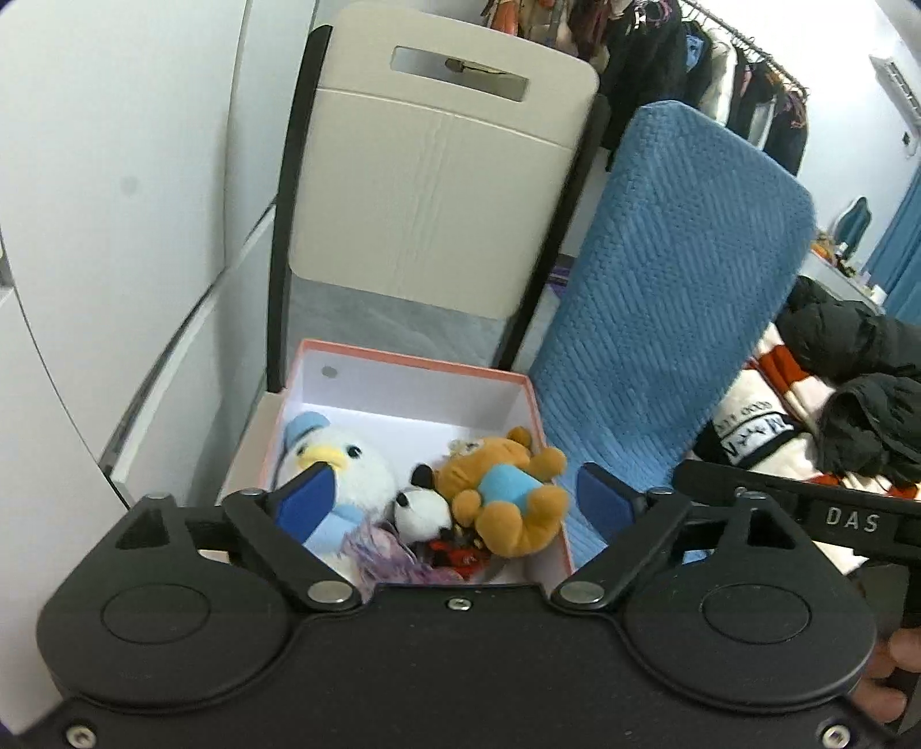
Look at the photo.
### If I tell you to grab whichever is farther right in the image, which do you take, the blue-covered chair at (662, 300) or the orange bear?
the blue-covered chair

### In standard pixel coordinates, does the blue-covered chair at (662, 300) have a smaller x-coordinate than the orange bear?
no

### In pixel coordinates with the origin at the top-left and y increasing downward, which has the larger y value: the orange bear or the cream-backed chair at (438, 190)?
the orange bear

